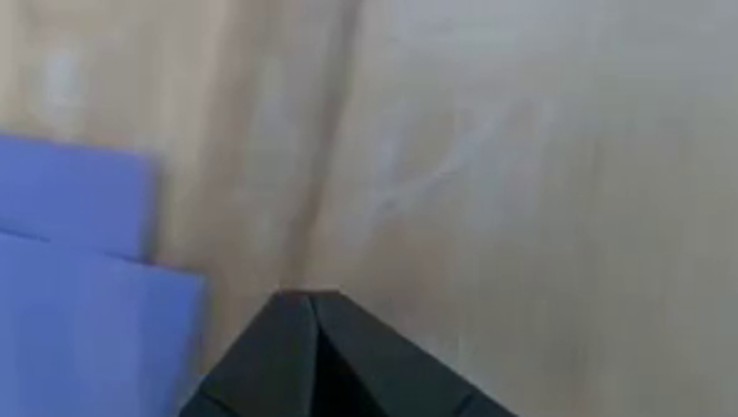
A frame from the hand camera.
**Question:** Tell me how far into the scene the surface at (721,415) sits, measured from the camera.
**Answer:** Somewhere near 4.4 inches.

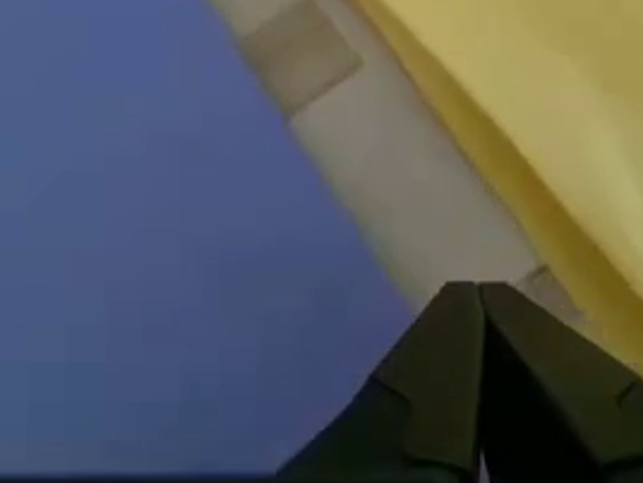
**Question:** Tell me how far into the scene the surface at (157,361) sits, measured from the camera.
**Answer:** Somewhere near 4.9 inches.

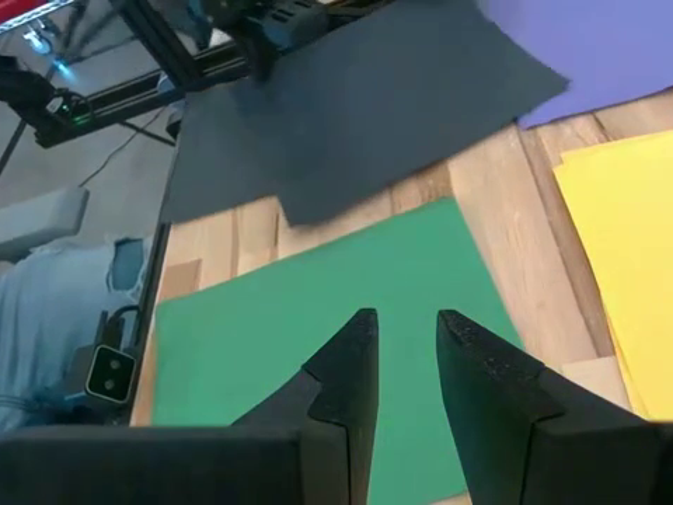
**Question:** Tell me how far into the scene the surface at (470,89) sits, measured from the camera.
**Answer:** Somewhere near 18.7 inches.

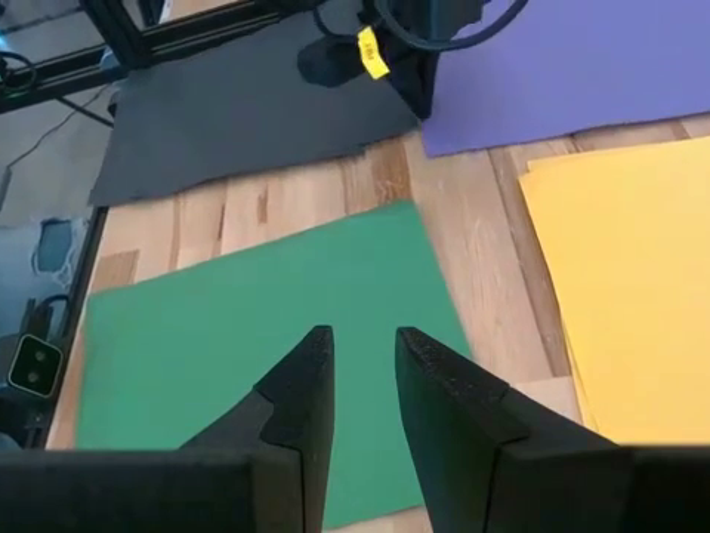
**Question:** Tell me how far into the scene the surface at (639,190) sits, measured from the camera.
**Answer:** Somewhere near 14.9 inches.

